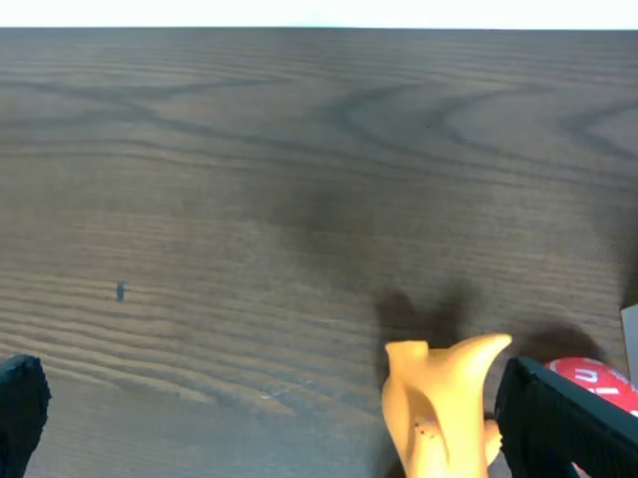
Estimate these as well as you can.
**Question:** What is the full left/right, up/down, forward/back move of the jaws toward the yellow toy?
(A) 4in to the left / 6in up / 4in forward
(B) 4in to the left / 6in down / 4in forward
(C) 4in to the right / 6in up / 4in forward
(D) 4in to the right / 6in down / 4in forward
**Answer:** D

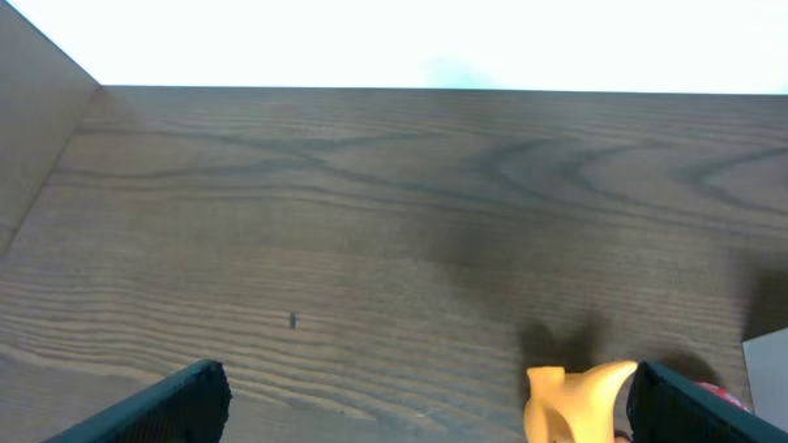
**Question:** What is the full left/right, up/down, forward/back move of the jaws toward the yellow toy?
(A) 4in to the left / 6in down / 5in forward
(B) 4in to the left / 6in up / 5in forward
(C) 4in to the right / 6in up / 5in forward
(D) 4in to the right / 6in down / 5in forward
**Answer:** D

